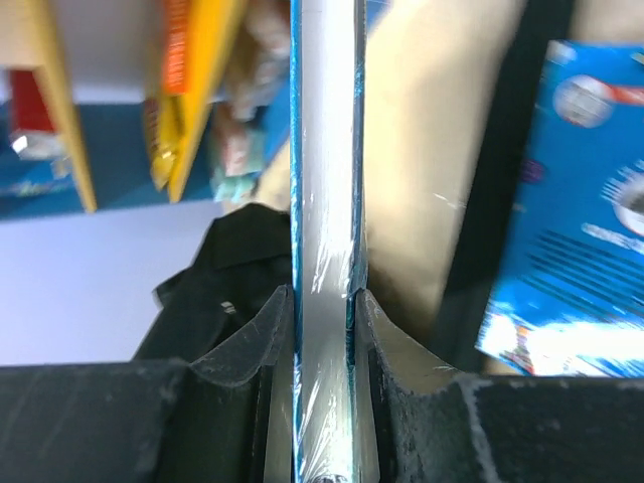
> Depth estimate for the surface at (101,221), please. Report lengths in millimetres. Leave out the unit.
859
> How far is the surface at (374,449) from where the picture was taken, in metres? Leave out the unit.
0.085
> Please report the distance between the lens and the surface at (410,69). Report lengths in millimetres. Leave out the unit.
335
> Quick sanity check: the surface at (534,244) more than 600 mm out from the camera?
no
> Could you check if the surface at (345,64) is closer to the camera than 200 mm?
yes
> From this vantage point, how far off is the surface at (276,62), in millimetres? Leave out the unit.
464
